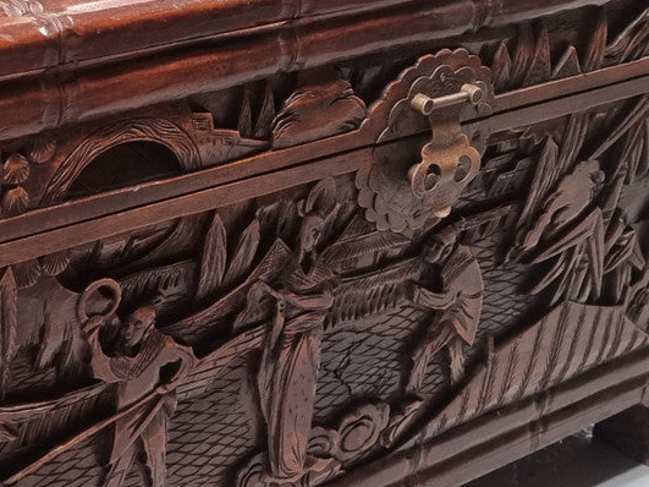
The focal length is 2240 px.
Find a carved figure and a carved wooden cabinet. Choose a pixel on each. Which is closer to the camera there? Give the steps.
Carved figure: pixel (292, 355), depth ≈ 169.1 cm
Carved wooden cabinet: pixel (51, 222), depth ≈ 147.3 cm
Depths: 147.3 < 169.1
Closer: carved wooden cabinet
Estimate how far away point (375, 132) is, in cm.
162.8
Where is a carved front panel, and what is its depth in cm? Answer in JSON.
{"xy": [258, 323], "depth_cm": 165.9}
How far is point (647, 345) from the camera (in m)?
2.03
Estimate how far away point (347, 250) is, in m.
1.69
